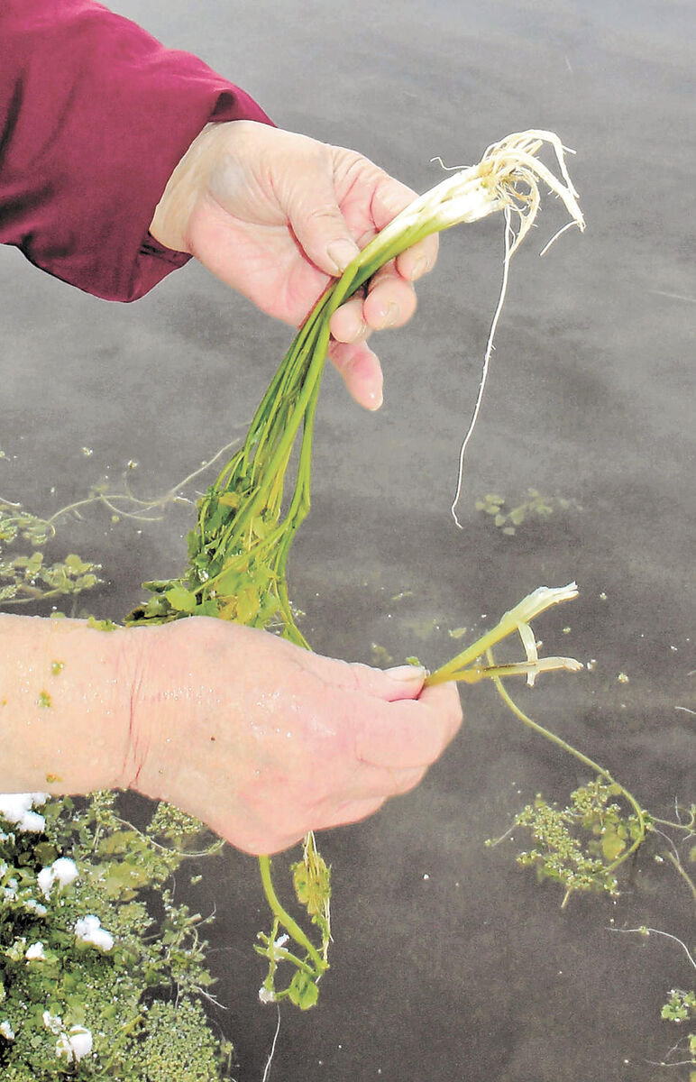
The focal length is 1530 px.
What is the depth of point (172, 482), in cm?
79.5
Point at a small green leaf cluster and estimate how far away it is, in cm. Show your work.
Location: (318, 915)
Endpoints: (290, 1000), (312, 835)
Apparent span = √((312 − 290)² + (1000 − 835)²) = 166 px
Physical span ≈ 6.2 cm
Depth = focal length × physical span / apparent span = 1530 × 6.2 / 166 = 57.1 cm
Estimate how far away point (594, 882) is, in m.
0.636
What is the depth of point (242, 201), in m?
0.571
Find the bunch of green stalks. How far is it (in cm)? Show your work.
Location: (275, 514)
Endpoints: (262, 994), (496, 144)
Apparent span = √((496 − 262)² + (994 − 144)²) = 882 px
Physical span ≈ 31.1 cm
Depth = focal length × physical span / apparent span = 1530 × 31.1 / 882 = 53.9 cm
